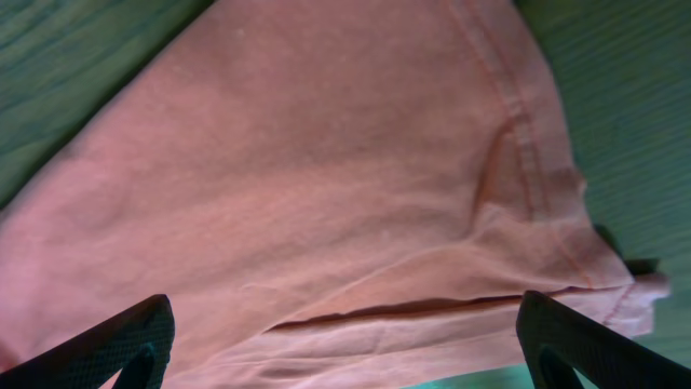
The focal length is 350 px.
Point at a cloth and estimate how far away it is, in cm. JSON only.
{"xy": [320, 183], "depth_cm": 16.2}
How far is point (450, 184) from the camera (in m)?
0.163
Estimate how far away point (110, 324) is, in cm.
7.6
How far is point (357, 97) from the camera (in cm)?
14.0
